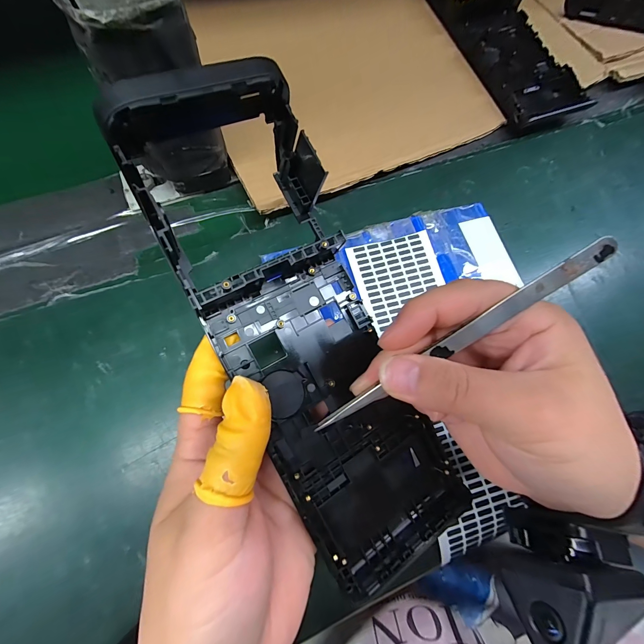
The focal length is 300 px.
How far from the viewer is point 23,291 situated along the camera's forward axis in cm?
20.8

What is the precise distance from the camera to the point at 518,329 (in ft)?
0.40

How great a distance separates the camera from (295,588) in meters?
0.13

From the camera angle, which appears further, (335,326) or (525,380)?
(335,326)

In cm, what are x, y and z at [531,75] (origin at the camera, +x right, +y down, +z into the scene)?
(19.7, -23.4, 28.7)

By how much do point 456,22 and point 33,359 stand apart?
1.551 feet

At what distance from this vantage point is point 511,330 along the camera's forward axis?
0.12 metres

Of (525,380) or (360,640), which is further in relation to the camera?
(360,640)

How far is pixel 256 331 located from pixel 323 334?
0.107 feet

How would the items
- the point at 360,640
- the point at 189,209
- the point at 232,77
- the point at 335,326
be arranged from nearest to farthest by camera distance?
the point at 232,77 < the point at 335,326 < the point at 360,640 < the point at 189,209

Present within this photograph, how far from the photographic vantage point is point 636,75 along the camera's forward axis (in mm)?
305

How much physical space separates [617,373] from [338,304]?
22.8cm

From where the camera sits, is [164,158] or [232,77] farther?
[164,158]

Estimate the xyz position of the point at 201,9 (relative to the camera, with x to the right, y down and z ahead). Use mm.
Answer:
(-152, -395, 366)

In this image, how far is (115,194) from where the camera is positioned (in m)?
0.23

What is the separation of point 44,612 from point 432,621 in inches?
8.74

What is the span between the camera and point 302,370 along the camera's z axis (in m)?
0.14

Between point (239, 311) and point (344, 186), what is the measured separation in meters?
0.15

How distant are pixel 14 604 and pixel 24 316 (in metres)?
0.17

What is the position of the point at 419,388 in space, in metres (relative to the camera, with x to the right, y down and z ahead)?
(0.036, 0.025, 0.115)

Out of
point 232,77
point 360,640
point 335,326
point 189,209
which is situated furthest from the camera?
point 189,209

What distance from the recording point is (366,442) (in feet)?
0.48

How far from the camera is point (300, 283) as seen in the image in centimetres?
15.1
